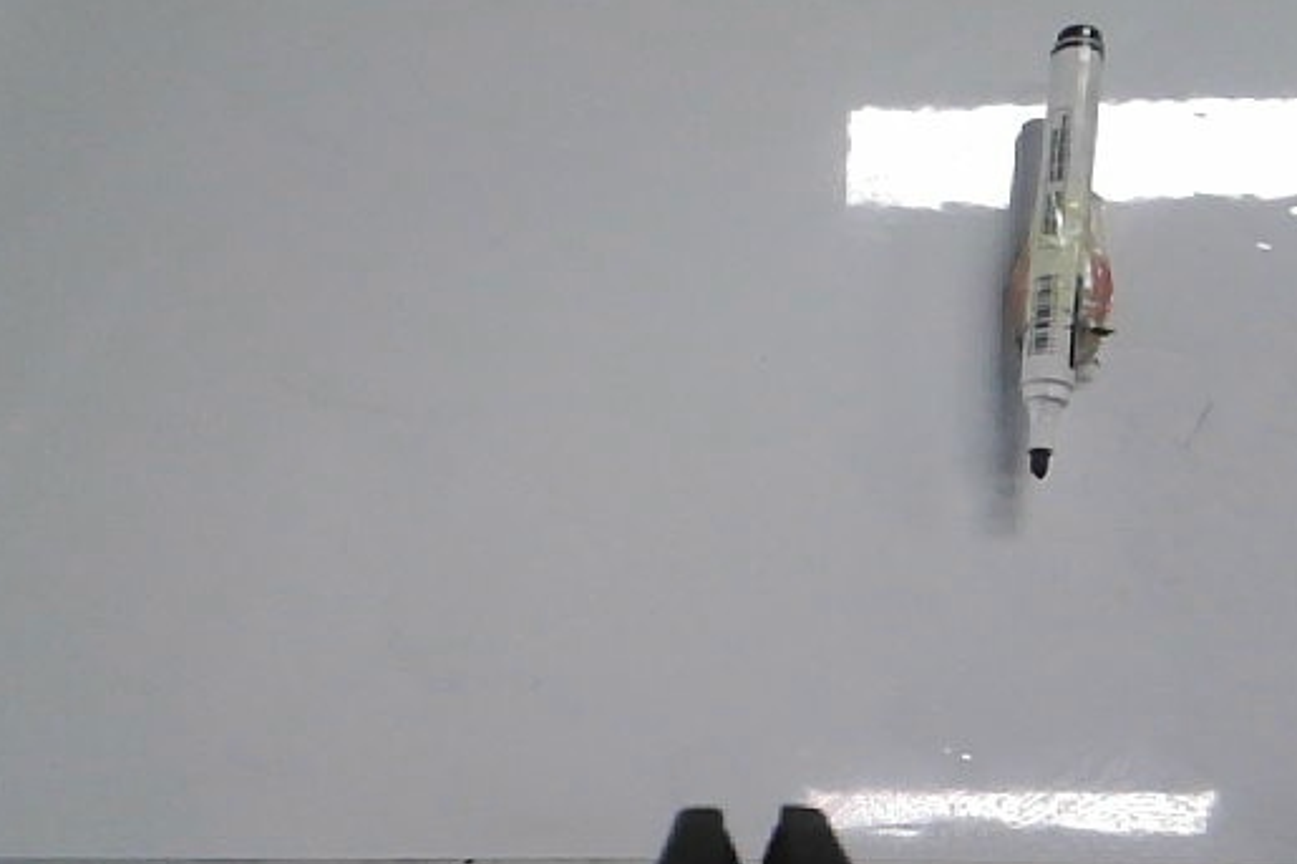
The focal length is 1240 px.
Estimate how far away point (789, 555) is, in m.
0.348
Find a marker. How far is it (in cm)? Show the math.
Position in the image: (1061, 217)
Edges: (1027, 249), (1088, 253)
Span in the image = √((1088 - 1027)² + (253 - 249)²) = 61 px
True span ≈ 1.7 cm
Distance from the camera = focal length · true span / span in the image = 1240 · 1.7 / 61 = 34.6 cm
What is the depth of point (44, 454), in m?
0.350
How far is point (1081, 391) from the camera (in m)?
0.365
